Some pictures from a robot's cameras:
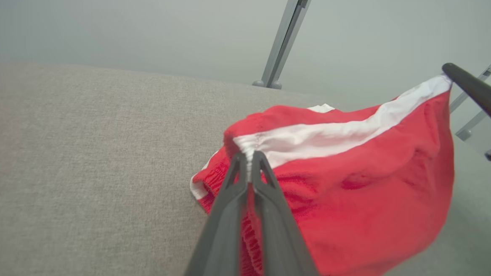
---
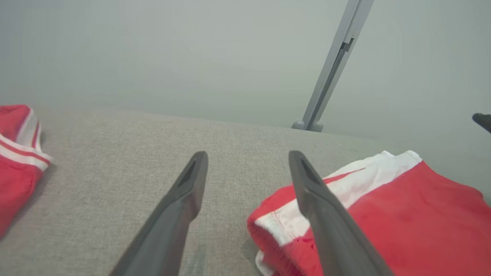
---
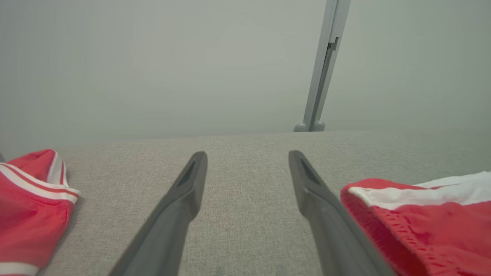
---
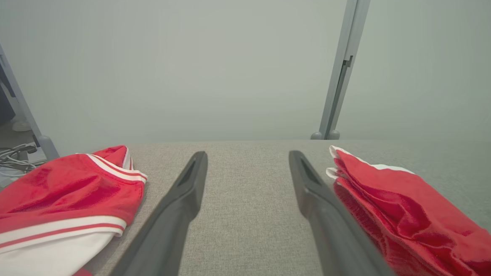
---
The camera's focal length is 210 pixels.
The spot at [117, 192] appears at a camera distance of 265mm.
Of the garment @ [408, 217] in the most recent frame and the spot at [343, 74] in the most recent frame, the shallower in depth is the garment @ [408, 217] in the most recent frame.
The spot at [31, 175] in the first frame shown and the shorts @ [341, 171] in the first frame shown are 230mm apart.
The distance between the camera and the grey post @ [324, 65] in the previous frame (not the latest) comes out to 614mm.
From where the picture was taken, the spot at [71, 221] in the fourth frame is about 193mm away.
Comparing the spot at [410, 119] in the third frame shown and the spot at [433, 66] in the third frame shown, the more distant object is the spot at [410, 119] in the third frame shown.
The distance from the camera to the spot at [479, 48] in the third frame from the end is 570mm.
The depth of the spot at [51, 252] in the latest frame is 176mm.
